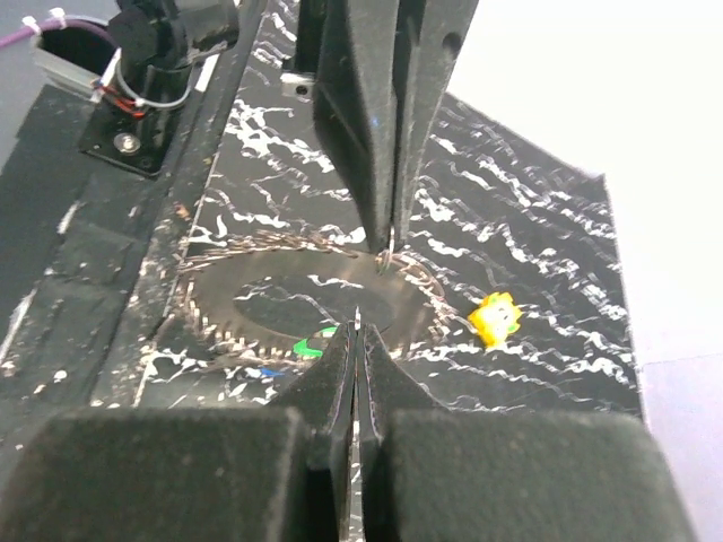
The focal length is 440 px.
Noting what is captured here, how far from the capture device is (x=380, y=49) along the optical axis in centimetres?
15.8

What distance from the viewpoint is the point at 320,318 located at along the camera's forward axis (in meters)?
0.453

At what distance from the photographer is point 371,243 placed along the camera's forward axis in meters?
0.183

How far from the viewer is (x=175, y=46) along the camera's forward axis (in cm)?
34.6

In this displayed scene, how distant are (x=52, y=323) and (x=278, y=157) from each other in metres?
0.274

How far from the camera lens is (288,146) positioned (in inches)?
20.07

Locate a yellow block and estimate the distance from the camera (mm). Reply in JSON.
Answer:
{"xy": [495, 316], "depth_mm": 557}

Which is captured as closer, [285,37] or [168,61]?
[168,61]

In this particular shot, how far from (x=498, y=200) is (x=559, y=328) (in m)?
0.210

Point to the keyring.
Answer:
(386, 260)

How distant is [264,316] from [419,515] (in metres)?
0.408

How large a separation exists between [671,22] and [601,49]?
0.088 meters

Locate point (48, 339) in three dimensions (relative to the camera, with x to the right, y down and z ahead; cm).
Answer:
(-24.0, 4.9, 33.5)

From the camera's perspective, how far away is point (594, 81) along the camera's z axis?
28.33 inches

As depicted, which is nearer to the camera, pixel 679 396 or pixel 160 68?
pixel 160 68

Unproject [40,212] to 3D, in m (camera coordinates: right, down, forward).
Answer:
(-0.264, -0.051, 0.358)

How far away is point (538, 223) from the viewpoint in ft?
2.329

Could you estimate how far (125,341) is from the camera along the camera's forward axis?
1.191ft

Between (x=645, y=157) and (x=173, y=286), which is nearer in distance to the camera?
(x=173, y=286)
